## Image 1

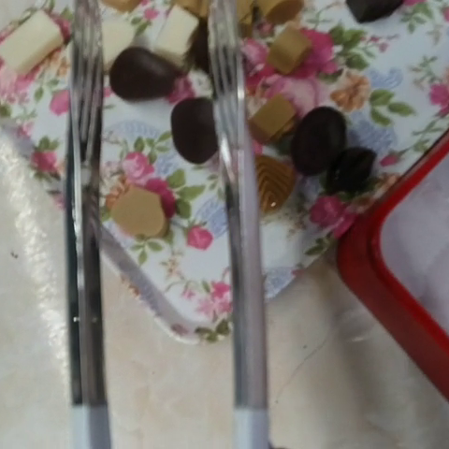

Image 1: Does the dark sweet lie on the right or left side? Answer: left
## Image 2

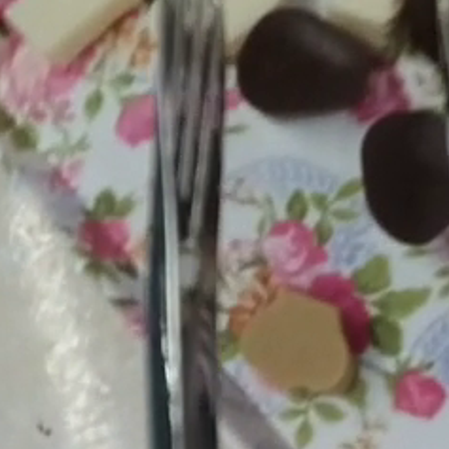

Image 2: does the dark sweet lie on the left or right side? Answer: right
